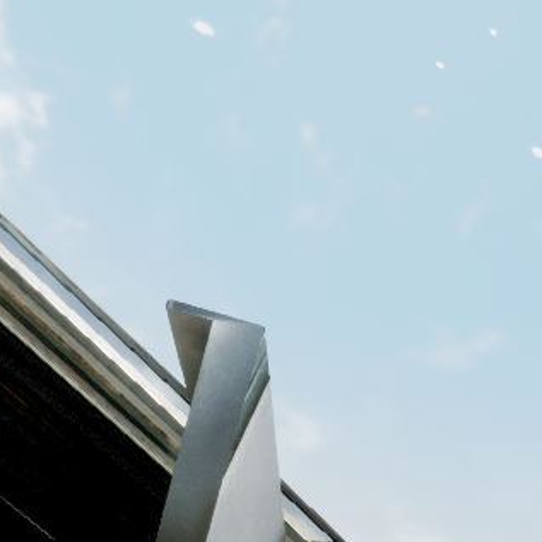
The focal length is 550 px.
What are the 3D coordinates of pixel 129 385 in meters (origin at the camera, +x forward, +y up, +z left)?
(2.89, -0.60, 0.75)

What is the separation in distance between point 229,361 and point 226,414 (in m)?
0.14

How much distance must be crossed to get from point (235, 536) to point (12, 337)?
3.81 feet

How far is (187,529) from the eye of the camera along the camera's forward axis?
1429 millimetres

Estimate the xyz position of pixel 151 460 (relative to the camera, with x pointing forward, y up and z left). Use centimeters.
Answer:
(239, -81, 52)

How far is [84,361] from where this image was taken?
263cm

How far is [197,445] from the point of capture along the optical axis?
1.47m

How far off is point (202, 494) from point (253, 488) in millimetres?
336

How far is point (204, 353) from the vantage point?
1665 mm

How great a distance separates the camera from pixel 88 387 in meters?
2.45

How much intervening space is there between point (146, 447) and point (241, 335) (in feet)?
3.63

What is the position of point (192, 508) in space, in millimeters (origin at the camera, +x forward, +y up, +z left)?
(1438, -605, 205)

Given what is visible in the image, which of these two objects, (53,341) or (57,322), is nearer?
(53,341)

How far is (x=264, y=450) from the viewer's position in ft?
5.79

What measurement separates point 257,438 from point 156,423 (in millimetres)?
1306

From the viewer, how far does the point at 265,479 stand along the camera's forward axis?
1.86 metres

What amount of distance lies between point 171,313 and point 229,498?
527 millimetres

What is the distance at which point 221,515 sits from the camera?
149 centimetres

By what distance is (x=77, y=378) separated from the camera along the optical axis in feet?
7.94
